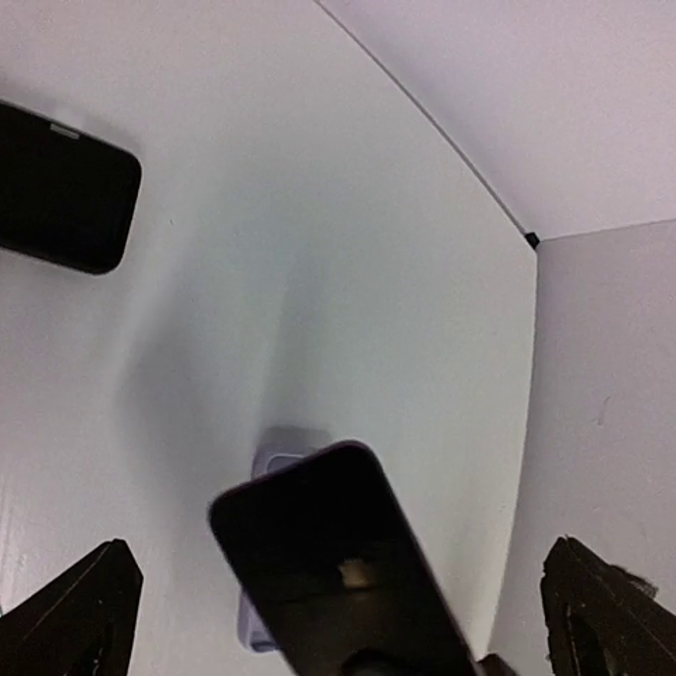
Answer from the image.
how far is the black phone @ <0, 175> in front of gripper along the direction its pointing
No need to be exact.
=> Approximately 153 millimetres
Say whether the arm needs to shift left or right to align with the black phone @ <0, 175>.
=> Left
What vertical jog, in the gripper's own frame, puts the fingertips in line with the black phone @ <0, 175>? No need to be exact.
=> 75 millimetres up
